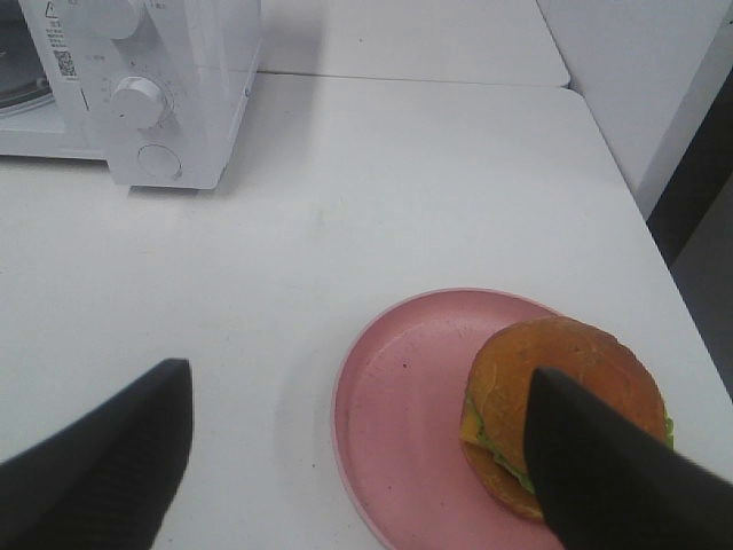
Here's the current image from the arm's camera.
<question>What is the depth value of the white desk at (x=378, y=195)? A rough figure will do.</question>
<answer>55 cm.</answer>
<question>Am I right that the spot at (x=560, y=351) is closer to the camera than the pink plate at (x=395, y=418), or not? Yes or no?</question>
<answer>Yes.</answer>
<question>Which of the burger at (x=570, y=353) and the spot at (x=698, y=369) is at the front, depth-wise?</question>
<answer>The burger at (x=570, y=353).</answer>
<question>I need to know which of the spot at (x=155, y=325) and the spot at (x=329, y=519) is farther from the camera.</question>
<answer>The spot at (x=155, y=325).</answer>
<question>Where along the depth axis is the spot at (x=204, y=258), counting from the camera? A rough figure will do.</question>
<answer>48 cm.</answer>
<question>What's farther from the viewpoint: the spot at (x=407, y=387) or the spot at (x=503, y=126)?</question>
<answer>The spot at (x=503, y=126).</answer>
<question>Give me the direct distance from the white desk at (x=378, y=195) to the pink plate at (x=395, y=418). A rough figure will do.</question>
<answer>24 cm.</answer>
